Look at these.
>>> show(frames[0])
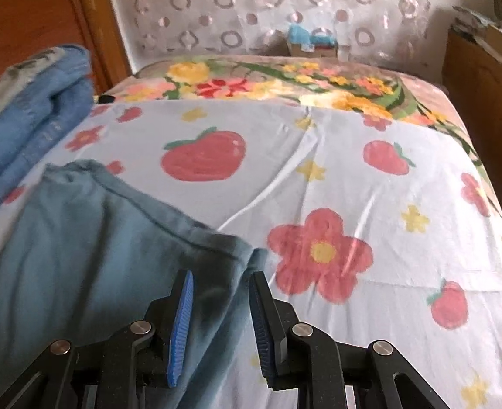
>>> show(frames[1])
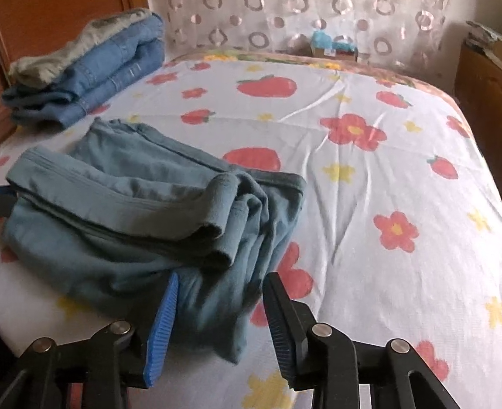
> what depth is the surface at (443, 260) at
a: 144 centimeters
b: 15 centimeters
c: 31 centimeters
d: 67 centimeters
b
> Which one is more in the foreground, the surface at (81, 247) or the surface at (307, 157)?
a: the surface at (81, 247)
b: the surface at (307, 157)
a
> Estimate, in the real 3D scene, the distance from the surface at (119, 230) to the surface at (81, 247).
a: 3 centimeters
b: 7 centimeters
a
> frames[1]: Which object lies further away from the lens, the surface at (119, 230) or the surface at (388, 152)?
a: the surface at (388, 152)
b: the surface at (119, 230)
a
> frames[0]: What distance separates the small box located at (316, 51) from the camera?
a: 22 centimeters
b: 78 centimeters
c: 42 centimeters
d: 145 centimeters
d
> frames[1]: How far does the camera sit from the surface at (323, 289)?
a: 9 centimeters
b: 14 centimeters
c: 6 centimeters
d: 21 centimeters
b
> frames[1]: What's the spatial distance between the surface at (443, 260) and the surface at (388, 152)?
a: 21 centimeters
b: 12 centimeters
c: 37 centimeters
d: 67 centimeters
b
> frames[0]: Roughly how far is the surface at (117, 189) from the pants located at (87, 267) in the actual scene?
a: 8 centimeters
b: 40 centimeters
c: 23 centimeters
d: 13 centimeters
a
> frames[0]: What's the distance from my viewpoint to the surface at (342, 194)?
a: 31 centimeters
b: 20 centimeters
b
